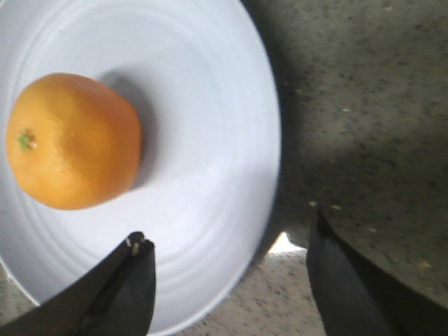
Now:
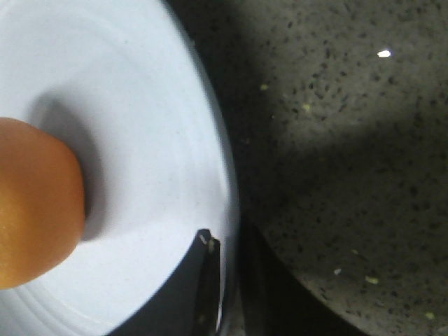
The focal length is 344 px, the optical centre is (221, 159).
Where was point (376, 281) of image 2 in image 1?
[339, 208]
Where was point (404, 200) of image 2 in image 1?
[357, 151]
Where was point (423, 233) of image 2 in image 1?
[368, 172]
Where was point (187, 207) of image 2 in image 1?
[209, 157]
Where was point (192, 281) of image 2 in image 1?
on the gripper
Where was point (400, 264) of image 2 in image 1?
[352, 194]
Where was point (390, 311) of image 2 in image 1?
[345, 228]
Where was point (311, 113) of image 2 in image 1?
[304, 95]
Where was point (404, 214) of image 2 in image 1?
[357, 160]
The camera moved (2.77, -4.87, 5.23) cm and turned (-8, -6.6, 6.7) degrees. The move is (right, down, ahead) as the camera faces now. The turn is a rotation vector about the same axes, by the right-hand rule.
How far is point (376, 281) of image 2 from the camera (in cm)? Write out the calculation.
Same point in image 1: (339, 208)
Lens distortion: small
Without the rotation = (339, 208) rotated by (8, 6.6, -6.7) degrees = (387, 144)
Shift in y = 144 - 281 = -137 px
Pixels from centre = 144 - 159 = -15 px
Depth = (focal length * move down - pixels from centre * move ahead) / shift = (344 * (-4.87) - (-15) * 5.23) / (-137) = (-1675.28 - (-78.45)) / (-137) = -1596.83 / (-137) = 11.7 cm
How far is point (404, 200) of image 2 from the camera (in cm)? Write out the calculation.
Same point in image 1: (357, 151)
Lens distortion: small
Without the rotation = (357, 151) rotated by (8, 6.6, -6.7) degrees = (403, 81)
Shift in y = 81 - 200 = -119 px
Pixels from centre = 81 - 159 = -78 px
Depth = (focal length * move down - pixels from centre * move ahead) / shift = (344 * (-4.87) - (-78) * 5.23) / (-119) = (-1675.28 - (-407.94)) / (-119) = -1267.34 / (-119) = 10.6 cm
